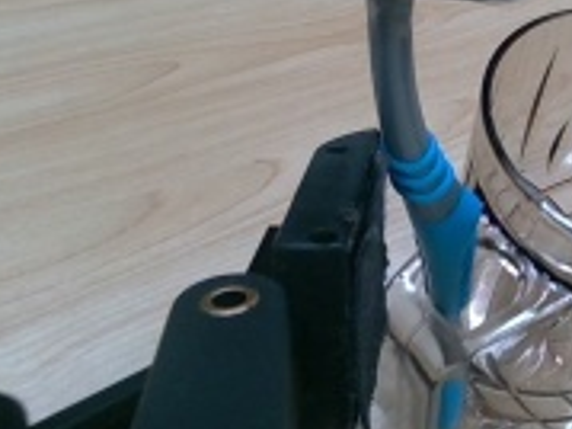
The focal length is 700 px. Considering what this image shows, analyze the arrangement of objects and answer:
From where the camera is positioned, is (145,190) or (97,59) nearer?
(145,190)

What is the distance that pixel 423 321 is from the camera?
130 millimetres

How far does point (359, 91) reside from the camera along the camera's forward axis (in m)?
0.280

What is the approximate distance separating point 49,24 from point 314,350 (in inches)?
10.28

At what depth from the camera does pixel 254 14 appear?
1.007ft

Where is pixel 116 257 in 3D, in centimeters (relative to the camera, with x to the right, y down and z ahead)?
(-5.2, 1.3, 23.7)

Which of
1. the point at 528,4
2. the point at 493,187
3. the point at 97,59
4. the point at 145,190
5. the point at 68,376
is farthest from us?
the point at 528,4

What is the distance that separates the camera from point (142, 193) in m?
0.251

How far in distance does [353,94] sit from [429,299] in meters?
0.165

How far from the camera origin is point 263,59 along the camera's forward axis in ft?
0.951

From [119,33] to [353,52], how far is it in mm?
96

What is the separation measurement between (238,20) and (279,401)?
0.266 metres

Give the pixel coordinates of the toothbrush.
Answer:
(410, 88)

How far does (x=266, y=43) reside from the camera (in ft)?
0.972

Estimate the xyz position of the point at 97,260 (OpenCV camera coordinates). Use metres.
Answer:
(-0.057, 0.014, 0.236)

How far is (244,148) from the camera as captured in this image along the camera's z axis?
26.3 cm

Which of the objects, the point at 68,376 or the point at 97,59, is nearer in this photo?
the point at 68,376

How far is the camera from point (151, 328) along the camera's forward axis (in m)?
0.222
